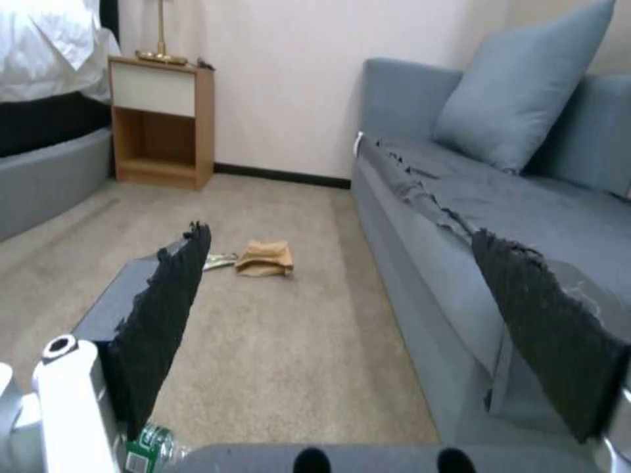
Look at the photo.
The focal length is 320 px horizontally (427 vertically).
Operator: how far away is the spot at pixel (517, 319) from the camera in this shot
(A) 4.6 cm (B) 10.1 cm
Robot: (B) 10.1 cm
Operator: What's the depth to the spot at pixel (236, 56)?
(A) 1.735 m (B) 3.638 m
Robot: (A) 1.735 m
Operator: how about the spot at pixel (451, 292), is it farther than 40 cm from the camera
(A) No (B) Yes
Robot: (B) Yes
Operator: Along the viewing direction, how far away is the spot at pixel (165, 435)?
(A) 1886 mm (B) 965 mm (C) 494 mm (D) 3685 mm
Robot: (C) 494 mm
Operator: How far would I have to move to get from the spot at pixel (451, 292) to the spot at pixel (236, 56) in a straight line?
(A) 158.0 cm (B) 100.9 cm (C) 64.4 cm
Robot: (A) 158.0 cm
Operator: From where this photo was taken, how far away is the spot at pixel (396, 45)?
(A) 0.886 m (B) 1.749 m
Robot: (B) 1.749 m
